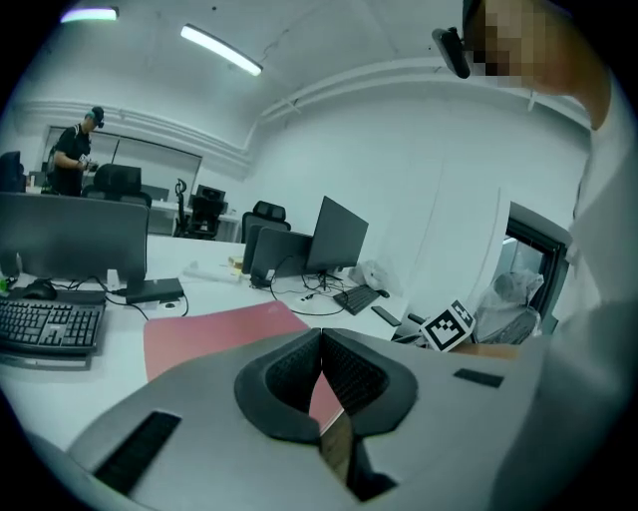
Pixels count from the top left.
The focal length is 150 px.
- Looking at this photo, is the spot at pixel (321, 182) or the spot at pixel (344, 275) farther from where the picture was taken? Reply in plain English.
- Looks like the spot at pixel (321, 182).
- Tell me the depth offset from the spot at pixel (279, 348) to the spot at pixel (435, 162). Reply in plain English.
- 36.6 inches behind.
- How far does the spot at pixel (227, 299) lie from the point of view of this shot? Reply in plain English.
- The spot at pixel (227, 299) sits about 18.1 inches away.
